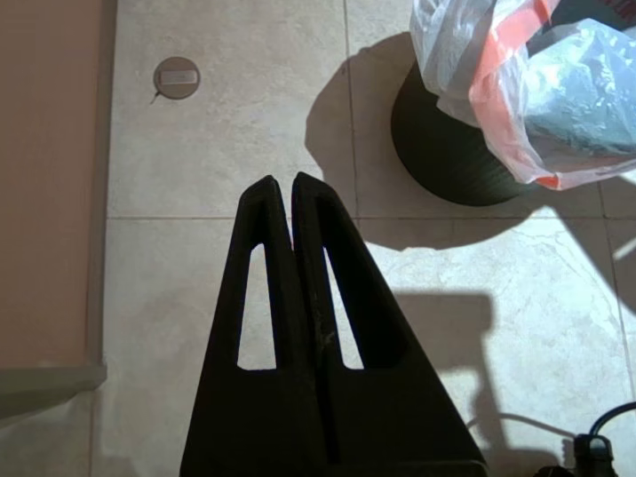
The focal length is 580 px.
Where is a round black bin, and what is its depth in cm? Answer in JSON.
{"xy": [449, 161], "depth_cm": 63.3}
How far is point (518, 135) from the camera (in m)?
0.421
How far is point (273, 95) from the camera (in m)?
0.765
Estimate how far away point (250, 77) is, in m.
0.772
